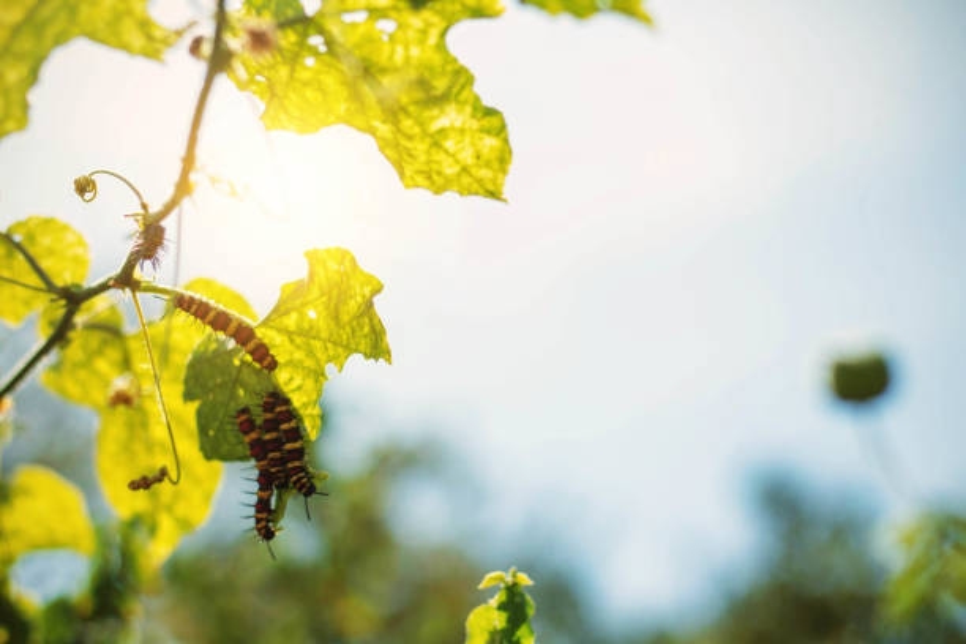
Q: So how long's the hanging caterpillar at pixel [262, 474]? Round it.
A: About 0.03 m.
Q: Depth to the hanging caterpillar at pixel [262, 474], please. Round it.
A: It's roughly 0.18 m from the lens.
